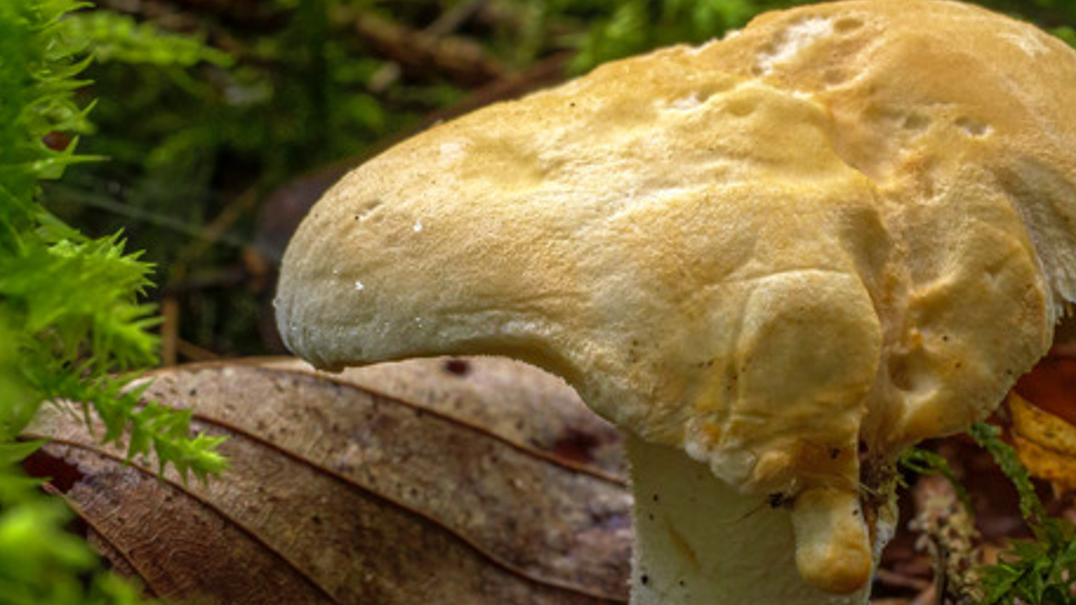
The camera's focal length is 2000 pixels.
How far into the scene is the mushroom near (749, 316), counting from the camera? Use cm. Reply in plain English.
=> I'd estimate 14.0 cm.
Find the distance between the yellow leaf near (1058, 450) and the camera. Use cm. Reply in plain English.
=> It's 19.3 cm away.
